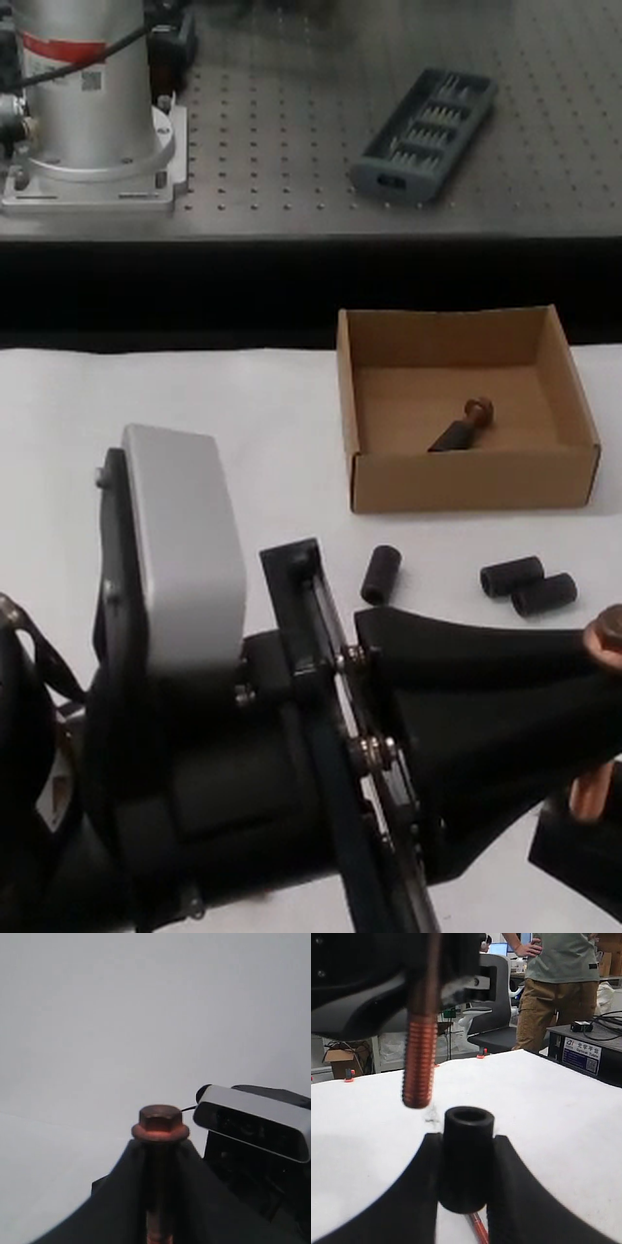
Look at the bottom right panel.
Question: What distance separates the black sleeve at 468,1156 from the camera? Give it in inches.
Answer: 4.4 inches

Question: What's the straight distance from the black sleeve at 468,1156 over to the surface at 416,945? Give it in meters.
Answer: 0.076 meters

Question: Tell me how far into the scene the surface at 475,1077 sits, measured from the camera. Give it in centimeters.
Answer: 75.4 centimeters

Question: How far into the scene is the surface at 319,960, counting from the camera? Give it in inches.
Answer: 4.7 inches

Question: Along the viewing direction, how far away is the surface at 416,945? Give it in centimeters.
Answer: 11.4 centimeters

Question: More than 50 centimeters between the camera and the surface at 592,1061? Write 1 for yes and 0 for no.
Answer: 1

